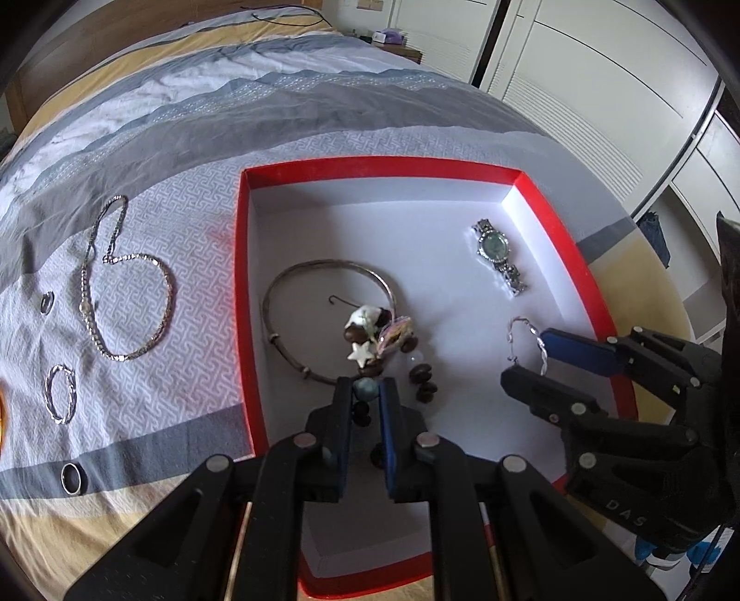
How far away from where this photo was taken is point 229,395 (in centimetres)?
11.5

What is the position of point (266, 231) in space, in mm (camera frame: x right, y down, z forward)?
(-60, -47, 158)

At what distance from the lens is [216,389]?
115mm

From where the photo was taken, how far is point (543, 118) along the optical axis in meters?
0.769

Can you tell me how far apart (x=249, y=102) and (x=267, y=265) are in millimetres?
252

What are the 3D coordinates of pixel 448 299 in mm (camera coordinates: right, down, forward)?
(47, -7, 159)

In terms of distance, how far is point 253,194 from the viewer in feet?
0.482

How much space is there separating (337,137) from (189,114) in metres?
0.211

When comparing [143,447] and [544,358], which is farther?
[544,358]

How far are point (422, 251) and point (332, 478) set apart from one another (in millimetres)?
139

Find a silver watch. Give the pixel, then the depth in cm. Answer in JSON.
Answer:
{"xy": [497, 254], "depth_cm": 17.3}

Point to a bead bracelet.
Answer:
(377, 342)

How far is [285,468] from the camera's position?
65 millimetres

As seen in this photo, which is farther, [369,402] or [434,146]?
[434,146]

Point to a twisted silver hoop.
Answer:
(525, 340)

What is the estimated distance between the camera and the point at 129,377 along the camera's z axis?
4.22 inches

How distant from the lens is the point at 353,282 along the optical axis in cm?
15.3

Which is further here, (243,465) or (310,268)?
(310,268)

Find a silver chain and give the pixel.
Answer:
(124, 287)

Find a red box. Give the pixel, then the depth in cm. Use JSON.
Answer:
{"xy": [241, 258], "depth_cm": 11.4}

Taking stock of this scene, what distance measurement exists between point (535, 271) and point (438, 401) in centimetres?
12.7

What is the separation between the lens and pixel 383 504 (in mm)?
105

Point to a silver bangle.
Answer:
[296,282]
